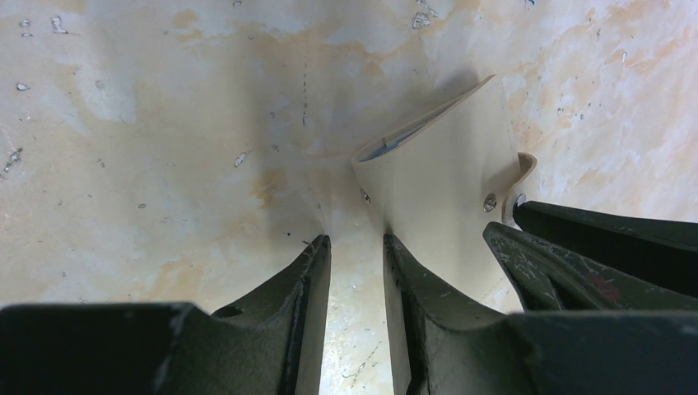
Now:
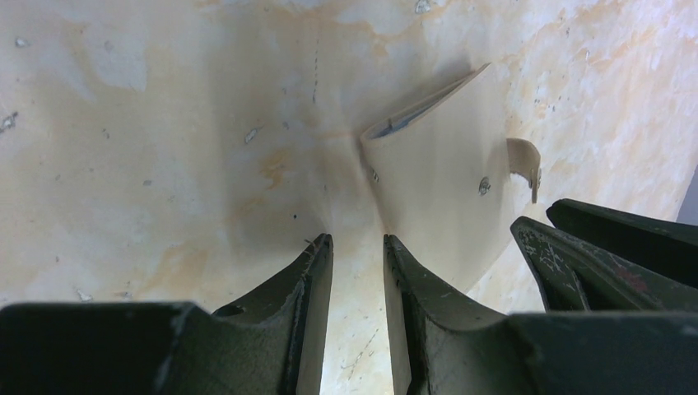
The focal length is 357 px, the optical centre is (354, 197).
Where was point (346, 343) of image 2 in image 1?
[348, 354]
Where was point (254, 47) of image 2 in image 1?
[240, 75]
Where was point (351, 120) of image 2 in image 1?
[344, 140]
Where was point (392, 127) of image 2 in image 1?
[386, 147]
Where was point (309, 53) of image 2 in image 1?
[297, 76]
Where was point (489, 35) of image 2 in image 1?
[500, 44]
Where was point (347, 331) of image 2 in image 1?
[348, 342]
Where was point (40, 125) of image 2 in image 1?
[42, 158]
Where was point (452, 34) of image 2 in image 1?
[456, 47]
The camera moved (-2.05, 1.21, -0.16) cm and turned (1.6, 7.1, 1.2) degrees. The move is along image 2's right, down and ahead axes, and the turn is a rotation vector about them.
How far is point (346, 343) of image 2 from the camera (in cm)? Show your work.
In image 1: (348, 354)
Lens distortion: small
With the camera's turn undone = (348, 354) rotated by (-1.6, -7.1, -1.2) degrees = (307, 368)
Disparity in x = 307 - 346 = -39 px
Pixels from centre = 307 - 354 = -47 px
Depth = (focal length * move right - pixels from centre * move ahead) / disparity = (357 * (-2.05) - (-47) * (-0.16)) / (-39) = (-731.85 - 7.52) / (-39) = -739.37 / (-39) = 19.0 cm
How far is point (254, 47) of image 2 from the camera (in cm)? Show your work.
In image 1: (240, 75)
Lens distortion: small
With the camera's turn undone = (240, 75) rotated by (-1.6, -7.1, -1.2) degrees = (188, 83)
Disparity in x = 188 - 254 = -66 px
Pixels from centre = 188 - 354 = -166 px
Depth = (focal length * move right - pixels from centre * move ahead) / disparity = (357 * (-2.05) - (-166) * (-0.16)) / (-66) = (-731.85 - 26.56) / (-66) = -758.41 / (-66) = 11.5 cm
